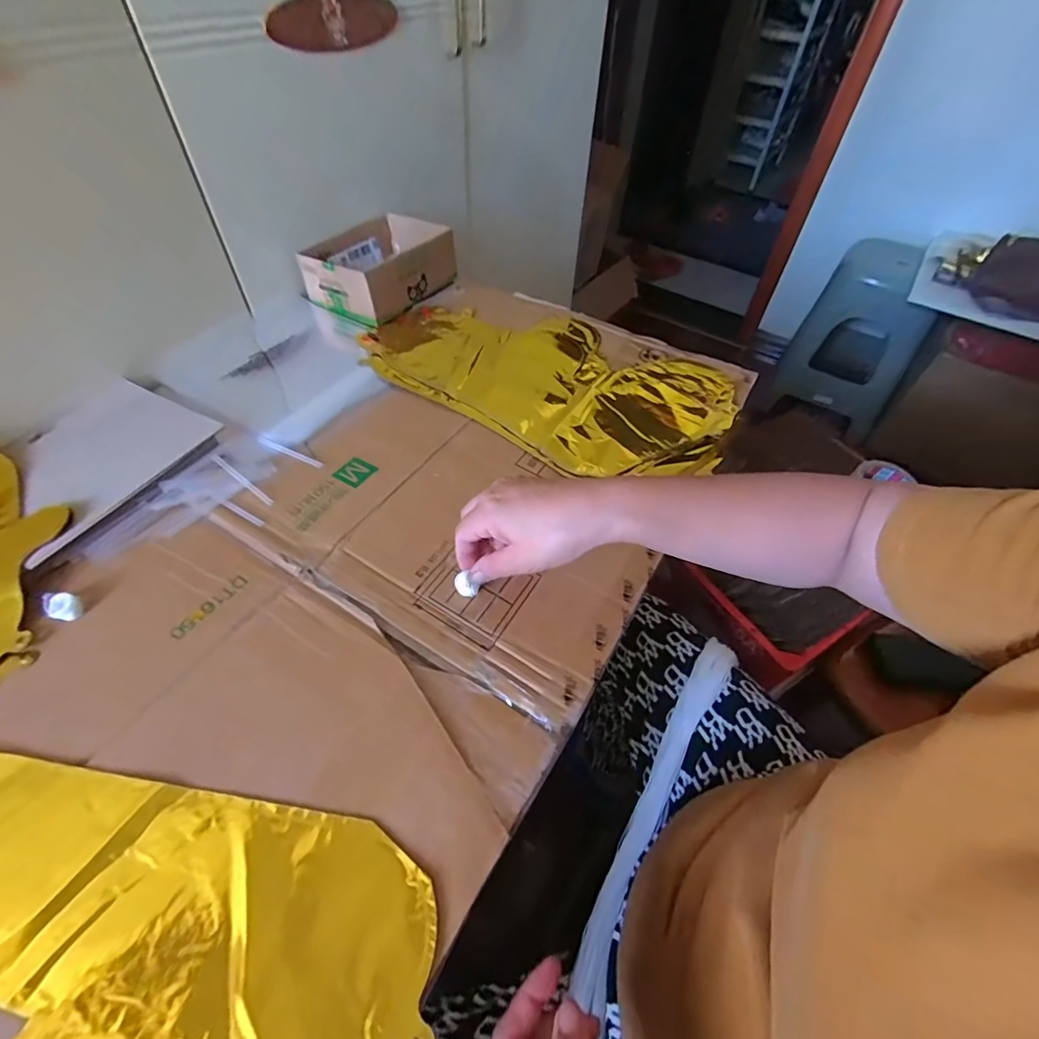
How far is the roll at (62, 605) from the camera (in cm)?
37.6
